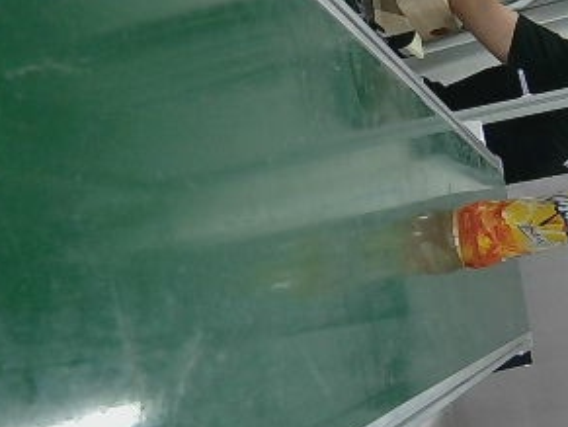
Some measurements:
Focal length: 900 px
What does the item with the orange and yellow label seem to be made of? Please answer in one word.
Plastic
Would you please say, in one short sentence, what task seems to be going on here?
It may be a task of picking or sorting a bottle at a green, belt-like surface, though no action is clearly shown.
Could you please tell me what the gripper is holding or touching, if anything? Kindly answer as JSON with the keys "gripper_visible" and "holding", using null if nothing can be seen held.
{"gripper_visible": false, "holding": null}
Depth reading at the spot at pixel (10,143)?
~23.9cm
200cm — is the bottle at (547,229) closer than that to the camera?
yes
